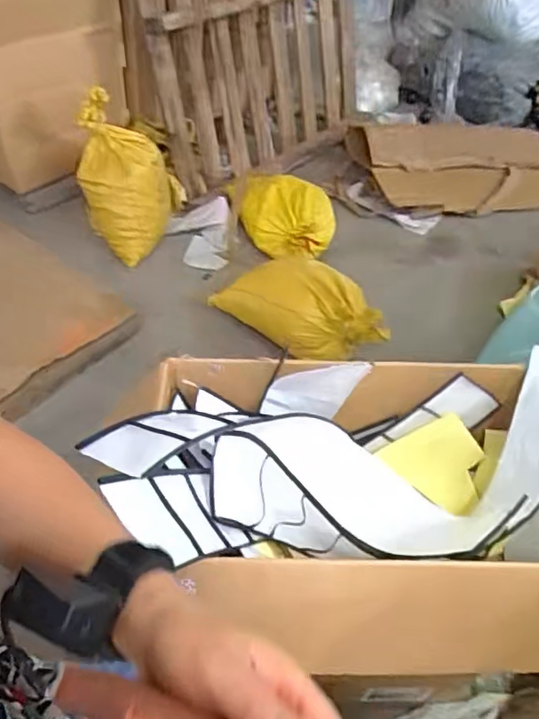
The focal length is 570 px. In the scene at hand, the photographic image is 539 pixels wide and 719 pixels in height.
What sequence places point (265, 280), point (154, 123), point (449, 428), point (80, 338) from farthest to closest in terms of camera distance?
point (154, 123) → point (265, 280) → point (80, 338) → point (449, 428)

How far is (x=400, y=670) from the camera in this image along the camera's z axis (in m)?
0.513

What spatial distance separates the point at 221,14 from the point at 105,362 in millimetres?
1267

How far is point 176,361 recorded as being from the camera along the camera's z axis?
67.5 centimetres

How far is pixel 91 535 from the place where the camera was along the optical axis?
1.093 ft

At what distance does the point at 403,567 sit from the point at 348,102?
99.60 inches

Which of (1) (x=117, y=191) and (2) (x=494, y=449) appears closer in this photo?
(2) (x=494, y=449)

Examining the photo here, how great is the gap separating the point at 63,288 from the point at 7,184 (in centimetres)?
77.8

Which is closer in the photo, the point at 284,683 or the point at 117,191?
the point at 284,683

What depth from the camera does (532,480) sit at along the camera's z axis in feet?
2.071

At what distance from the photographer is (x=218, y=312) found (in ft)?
5.186

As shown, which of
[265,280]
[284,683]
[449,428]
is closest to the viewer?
[284,683]

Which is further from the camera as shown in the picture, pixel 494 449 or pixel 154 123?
pixel 154 123

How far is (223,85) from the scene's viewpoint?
2160 millimetres

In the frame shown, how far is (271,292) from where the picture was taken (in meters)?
1.485

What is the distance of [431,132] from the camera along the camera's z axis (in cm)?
224.8

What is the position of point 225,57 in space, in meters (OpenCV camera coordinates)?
(-0.158, -1.055, 2.106)

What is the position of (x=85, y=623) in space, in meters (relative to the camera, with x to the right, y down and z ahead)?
(-0.091, 0.131, 0.266)

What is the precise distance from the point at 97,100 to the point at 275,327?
80.7 centimetres

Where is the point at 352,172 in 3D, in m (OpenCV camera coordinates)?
(0.295, -0.668, 2.140)

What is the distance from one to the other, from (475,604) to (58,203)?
1.778 m

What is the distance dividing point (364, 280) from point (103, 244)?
834 mm

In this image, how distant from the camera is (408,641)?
19.85 inches
